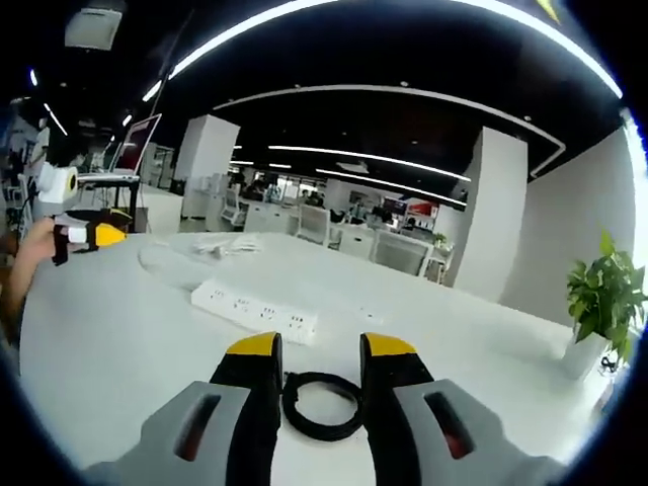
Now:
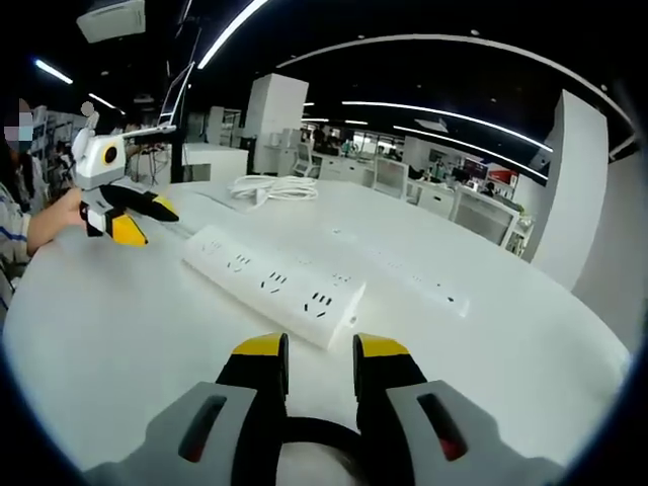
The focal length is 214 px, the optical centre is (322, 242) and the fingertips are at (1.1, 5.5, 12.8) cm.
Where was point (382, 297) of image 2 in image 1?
[328, 322]
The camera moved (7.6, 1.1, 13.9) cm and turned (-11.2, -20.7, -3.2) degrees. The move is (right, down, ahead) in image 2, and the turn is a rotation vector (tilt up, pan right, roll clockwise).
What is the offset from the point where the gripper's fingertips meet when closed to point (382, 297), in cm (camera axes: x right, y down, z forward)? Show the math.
Same point in image 1: (328, 322)
Lens distortion: too large to triangulate
Estimated depth ~ 24.5 cm
Right of the camera ~ 7.2 cm
Down from the camera ~ 6.6 cm
From the fingertips = (right, down, depth) - fingertips = (7.2, 6.6, 24.5) - (1.1, 5.5, 12.8) = (6.1, 1.1, 11.7) cm
If I closed now, would that point be between the fingertips? no
